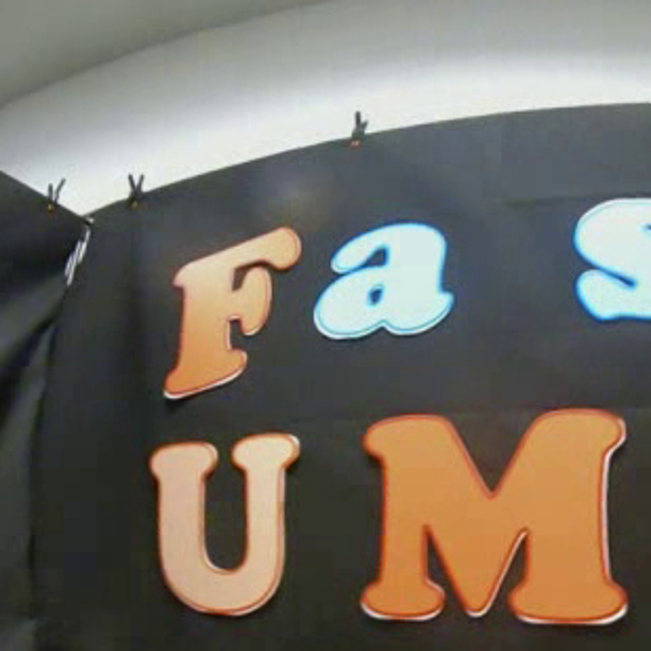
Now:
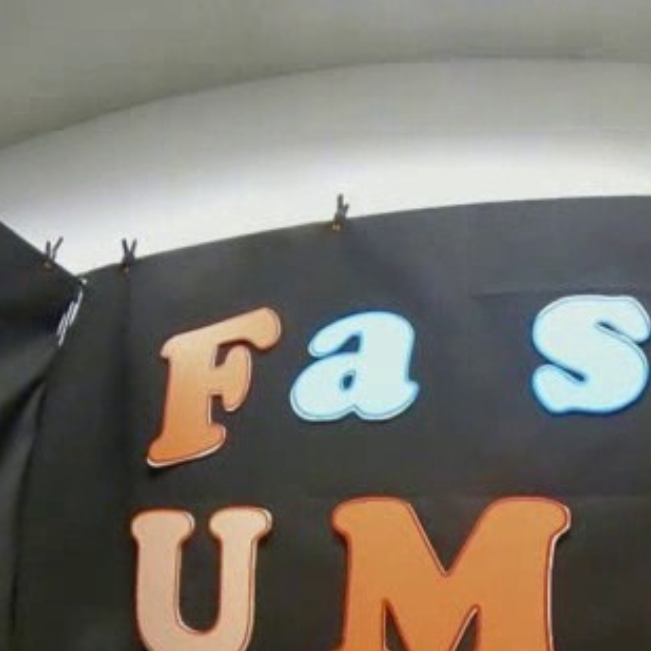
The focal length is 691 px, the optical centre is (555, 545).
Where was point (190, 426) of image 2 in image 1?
[208, 354]
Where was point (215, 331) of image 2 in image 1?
[232, 255]
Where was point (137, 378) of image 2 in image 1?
[151, 309]
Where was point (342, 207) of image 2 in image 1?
[360, 124]
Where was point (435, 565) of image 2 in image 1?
[478, 487]
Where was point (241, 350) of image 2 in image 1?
[259, 272]
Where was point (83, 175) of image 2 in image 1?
[86, 122]
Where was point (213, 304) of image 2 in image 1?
[228, 229]
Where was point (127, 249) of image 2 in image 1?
[134, 184]
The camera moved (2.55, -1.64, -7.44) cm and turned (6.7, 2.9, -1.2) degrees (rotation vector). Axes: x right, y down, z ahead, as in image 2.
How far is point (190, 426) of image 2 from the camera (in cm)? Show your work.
Match in image 1: (208, 354)
Lens distortion: too large to triangulate
Estimated depth: about 111.3 cm
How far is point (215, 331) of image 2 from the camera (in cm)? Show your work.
Match in image 1: (232, 255)
Lens distortion: too large to triangulate
Estimated depth: about 116.4 cm
